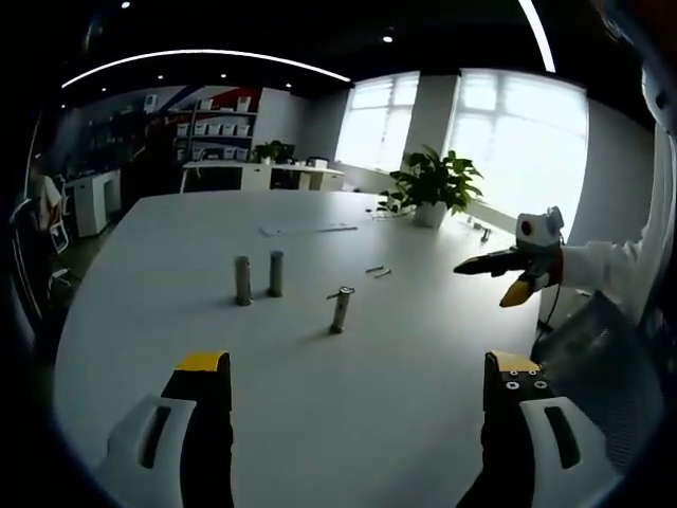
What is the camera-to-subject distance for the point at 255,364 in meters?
0.197

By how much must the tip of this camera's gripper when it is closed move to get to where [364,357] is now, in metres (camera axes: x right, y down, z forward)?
(0.010, 0.055, 0.125)

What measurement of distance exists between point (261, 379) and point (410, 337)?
19.8cm

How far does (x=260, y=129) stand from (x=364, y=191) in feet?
9.611

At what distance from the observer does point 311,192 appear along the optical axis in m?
1.147

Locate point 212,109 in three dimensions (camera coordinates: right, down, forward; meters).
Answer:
(-3.021, -3.187, 3.296)

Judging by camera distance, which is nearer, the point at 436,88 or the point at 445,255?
the point at 445,255

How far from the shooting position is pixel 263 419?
144mm

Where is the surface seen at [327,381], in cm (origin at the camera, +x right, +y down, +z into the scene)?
(-2.6, 12.4, 20.0)

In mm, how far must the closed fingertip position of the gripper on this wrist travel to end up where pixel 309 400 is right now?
105

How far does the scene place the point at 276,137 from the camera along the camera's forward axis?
176.11 inches

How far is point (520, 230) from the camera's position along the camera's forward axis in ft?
0.934

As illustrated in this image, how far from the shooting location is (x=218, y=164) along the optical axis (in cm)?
234.1

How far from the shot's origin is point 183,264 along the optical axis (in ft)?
1.037

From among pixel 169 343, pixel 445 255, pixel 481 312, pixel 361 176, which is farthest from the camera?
pixel 361 176

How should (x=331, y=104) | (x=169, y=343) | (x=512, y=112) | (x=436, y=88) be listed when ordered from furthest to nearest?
1. (x=331, y=104)
2. (x=436, y=88)
3. (x=512, y=112)
4. (x=169, y=343)

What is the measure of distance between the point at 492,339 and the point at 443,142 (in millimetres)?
2768

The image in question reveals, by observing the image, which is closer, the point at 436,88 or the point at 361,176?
the point at 436,88

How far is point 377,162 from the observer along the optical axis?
3.420 meters

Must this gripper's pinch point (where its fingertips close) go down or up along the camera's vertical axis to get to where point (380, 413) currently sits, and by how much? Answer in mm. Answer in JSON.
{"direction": "down", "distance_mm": 89}

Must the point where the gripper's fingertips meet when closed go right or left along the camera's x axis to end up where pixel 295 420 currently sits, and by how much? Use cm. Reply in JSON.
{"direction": "left", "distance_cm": 5.3}

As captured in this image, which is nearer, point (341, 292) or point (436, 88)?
point (341, 292)

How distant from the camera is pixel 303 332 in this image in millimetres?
257

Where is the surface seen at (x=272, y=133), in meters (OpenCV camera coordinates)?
(-1.860, -2.870, 4.368)

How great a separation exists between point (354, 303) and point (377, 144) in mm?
3634

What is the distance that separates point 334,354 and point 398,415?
10.0 centimetres

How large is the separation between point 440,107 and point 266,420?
3.253m
